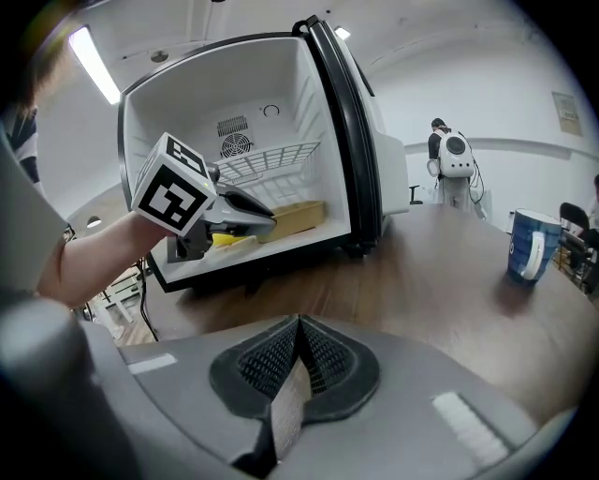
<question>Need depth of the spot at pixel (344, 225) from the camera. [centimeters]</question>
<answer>Roughly 25.6 cm from the viewpoint.</answer>
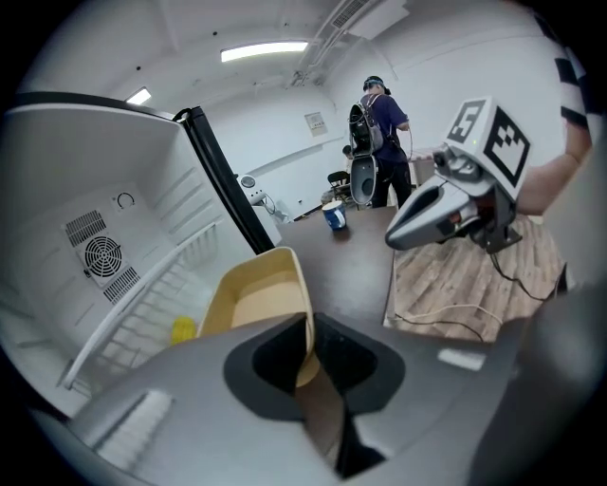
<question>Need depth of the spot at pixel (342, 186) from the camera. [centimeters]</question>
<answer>Roughly 274.5 cm from the viewpoint.</answer>
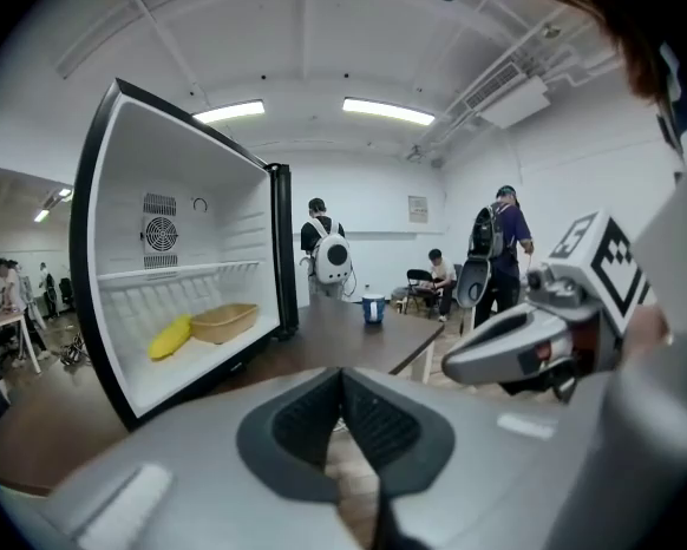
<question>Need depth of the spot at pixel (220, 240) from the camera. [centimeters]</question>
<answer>Roughly 47.4 cm from the viewpoint.</answer>
